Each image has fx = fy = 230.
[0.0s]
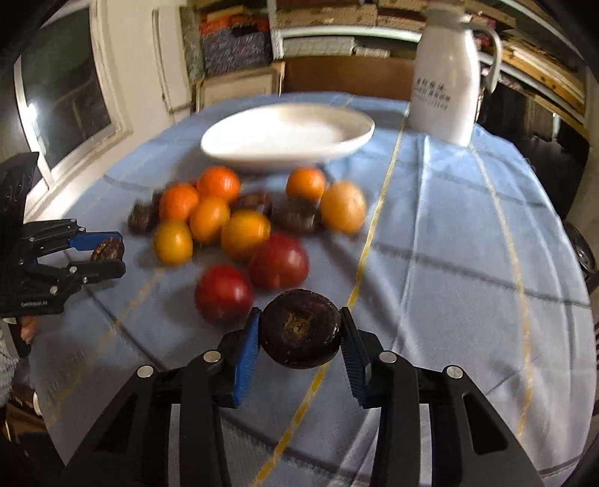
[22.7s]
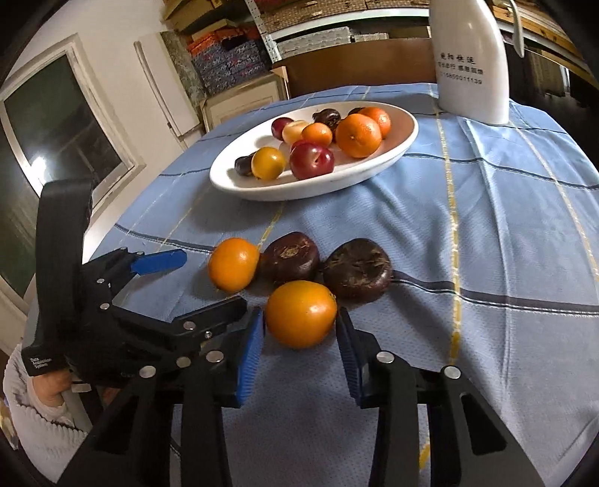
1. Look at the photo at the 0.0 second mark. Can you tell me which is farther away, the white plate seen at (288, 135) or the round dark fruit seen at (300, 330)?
The white plate.
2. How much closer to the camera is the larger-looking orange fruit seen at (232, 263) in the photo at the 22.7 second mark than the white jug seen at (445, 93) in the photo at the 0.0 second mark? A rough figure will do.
11 centimeters.
